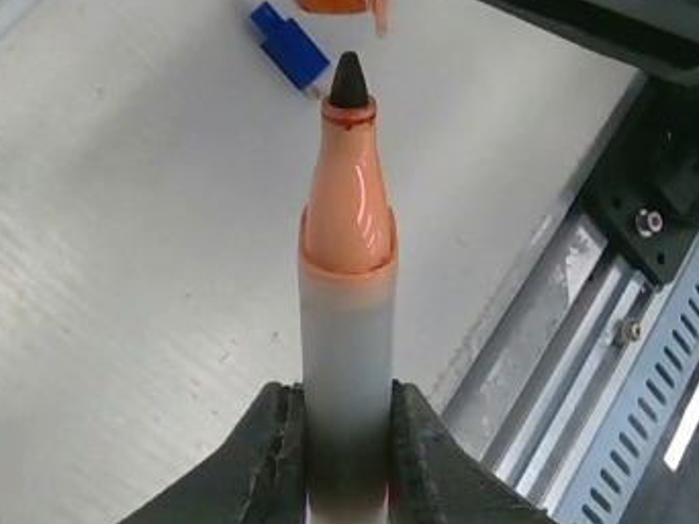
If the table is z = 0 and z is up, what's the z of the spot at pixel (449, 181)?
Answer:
around 0 mm
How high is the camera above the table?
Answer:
around 270 mm
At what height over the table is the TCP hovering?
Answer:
around 140 mm
